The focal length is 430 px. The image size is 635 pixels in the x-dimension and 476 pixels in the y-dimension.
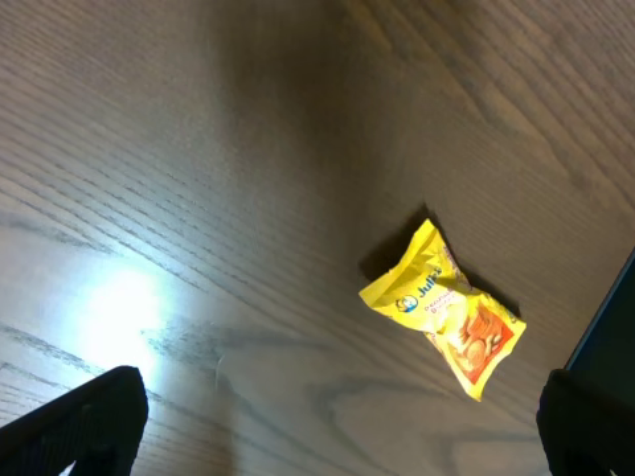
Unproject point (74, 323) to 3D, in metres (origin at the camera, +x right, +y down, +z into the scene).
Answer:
(-0.139, 0.049, 0.253)

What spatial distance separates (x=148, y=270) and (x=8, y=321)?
7.9cm

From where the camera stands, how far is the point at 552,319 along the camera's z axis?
0.322 metres

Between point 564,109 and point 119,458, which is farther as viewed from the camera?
point 564,109

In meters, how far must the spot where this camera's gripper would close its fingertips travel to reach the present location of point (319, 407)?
0.219

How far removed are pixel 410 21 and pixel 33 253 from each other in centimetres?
25.2

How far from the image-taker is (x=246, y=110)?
246 millimetres

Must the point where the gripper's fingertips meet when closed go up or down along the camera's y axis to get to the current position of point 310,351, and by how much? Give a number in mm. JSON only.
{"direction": "down", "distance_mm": 41}

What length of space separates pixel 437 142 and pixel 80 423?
248mm

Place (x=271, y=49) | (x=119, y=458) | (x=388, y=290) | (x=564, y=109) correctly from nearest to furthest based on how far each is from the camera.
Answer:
(x=119, y=458), (x=271, y=49), (x=388, y=290), (x=564, y=109)

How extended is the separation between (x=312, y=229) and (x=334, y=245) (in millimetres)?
17

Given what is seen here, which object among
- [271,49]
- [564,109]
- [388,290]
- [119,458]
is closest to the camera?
[119,458]

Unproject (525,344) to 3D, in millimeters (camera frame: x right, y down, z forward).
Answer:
(161, 82, 322)

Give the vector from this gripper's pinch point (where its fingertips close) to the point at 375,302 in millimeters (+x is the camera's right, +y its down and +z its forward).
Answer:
(32, 6, 171)

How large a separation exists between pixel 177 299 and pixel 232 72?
0.135 metres

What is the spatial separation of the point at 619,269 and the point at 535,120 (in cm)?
14.5

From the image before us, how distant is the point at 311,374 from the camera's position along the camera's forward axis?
0.290 metres

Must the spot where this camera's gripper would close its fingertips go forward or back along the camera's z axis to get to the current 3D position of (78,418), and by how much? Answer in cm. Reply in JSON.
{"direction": "back", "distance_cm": 2.0}

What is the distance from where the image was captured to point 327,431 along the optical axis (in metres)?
0.303

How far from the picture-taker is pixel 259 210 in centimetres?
26.0

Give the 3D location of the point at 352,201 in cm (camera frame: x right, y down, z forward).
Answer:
(2.2, -2.3, 27.0)

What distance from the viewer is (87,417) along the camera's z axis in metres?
0.077

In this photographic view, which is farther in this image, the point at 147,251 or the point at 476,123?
the point at 476,123

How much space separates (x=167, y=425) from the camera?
0.278m

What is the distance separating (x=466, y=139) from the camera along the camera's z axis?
0.276 m

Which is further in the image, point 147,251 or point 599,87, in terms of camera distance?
point 599,87

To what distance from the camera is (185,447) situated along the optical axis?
28.4cm
